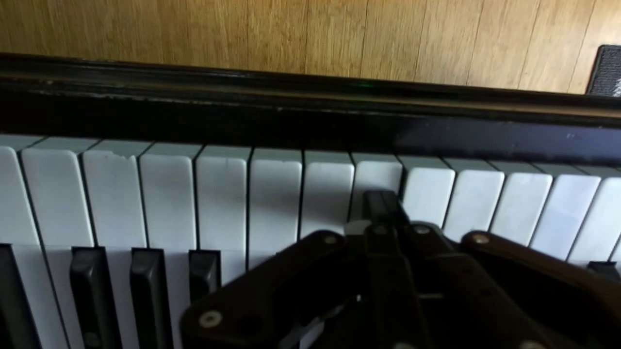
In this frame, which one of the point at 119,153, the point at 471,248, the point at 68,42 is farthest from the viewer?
the point at 68,42

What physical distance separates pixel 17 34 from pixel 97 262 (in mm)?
926

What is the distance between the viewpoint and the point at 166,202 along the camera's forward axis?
0.160m

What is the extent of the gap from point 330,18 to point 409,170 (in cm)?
75.3

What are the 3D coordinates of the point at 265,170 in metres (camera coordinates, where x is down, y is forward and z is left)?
(-0.002, 0.157, 0.021)

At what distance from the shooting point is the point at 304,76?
8.39 inches

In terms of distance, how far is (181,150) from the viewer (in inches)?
6.31

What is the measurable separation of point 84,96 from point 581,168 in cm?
24.0

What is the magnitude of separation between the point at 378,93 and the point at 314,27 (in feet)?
2.299

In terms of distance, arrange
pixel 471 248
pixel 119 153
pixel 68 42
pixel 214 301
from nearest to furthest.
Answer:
pixel 214 301 < pixel 471 248 < pixel 119 153 < pixel 68 42

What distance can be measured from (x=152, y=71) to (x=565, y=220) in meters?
0.229

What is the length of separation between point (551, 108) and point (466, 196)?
84 millimetres

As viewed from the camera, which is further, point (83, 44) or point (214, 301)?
point (83, 44)

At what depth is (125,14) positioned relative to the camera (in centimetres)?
80.0

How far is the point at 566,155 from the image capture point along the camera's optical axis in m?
0.184

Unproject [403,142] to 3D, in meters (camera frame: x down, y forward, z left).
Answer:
(-0.016, 0.176, -0.045)

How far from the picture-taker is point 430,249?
11.4 centimetres

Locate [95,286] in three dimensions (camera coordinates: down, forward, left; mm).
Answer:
(52, 165, 101)

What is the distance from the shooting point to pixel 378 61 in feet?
2.835

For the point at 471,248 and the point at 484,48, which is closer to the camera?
the point at 471,248

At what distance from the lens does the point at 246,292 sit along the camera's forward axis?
0.094 metres

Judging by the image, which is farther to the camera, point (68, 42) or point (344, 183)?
point (68, 42)

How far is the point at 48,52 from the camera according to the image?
82.2 cm
